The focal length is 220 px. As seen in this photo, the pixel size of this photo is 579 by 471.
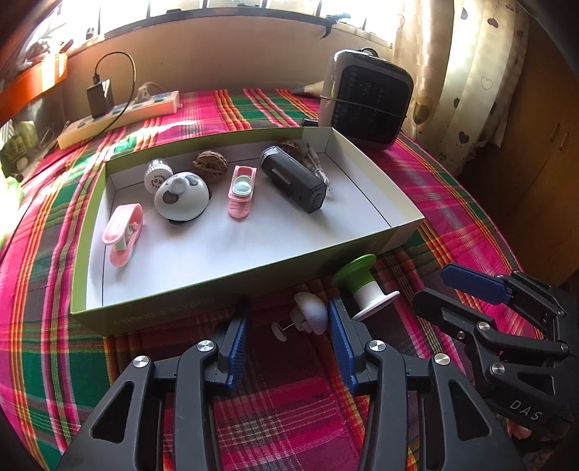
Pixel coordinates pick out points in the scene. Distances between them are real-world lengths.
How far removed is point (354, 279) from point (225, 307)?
76mm

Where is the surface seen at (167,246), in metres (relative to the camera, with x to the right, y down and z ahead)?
(-0.086, 0.000, 0.140)

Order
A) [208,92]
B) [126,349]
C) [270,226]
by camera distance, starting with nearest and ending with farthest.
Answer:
1. [126,349]
2. [270,226]
3. [208,92]

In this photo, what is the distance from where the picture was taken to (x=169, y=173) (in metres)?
0.16

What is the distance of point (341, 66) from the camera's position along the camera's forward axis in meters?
0.19

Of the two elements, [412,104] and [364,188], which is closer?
[364,188]

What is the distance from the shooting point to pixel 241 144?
19.6 centimetres

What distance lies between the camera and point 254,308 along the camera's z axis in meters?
0.13

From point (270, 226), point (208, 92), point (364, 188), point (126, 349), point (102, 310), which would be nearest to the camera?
point (102, 310)

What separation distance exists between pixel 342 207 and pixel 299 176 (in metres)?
0.05

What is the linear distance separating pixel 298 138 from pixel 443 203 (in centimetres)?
20.5

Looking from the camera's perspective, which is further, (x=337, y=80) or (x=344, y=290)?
(x=337, y=80)

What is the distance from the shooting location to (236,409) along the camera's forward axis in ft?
0.30

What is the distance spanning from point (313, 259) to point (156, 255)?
106 mm

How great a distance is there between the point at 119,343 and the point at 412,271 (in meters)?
0.22

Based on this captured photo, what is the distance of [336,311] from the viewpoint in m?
0.10

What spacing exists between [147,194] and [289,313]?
15.9cm

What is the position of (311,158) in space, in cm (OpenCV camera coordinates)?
(2.2, -8.9, 21.3)

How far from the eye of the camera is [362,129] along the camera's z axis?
0.25 m

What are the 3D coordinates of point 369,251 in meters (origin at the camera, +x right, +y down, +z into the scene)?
(0.056, 0.004, 0.149)

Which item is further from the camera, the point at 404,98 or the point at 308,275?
the point at 404,98

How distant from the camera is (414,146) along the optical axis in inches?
13.81

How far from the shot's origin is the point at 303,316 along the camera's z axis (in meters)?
0.11
